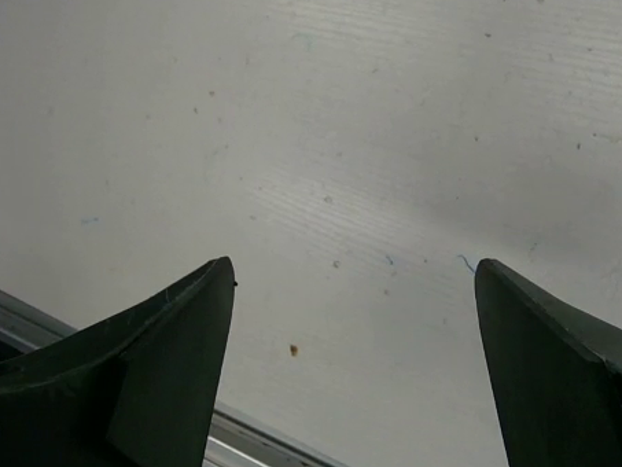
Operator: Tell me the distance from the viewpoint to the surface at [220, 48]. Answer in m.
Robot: 0.309 meters
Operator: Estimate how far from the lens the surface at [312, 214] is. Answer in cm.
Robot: 30.0 centimeters
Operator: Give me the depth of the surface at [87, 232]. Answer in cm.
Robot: 38.2 centimeters
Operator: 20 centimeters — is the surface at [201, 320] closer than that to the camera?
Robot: Yes
